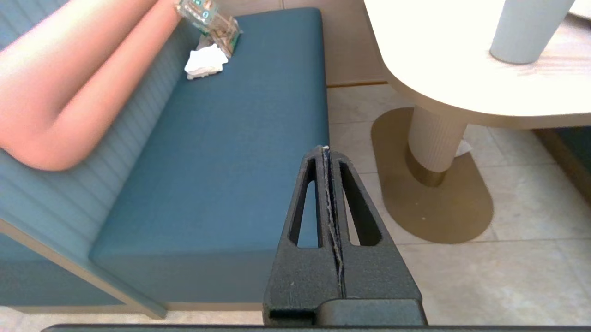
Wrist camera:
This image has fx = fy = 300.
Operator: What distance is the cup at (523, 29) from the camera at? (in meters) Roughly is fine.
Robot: It's roughly 0.37 meters from the lens.
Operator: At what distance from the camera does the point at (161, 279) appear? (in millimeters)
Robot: About 686 millimeters.
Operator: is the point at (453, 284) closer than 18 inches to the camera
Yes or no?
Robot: No
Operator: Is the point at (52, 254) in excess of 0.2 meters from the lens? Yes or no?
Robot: Yes
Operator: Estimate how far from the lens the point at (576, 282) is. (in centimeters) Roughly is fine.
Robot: The point at (576, 282) sits about 90 centimeters away.
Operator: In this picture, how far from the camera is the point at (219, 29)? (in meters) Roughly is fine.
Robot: Looks like 1.10 meters.
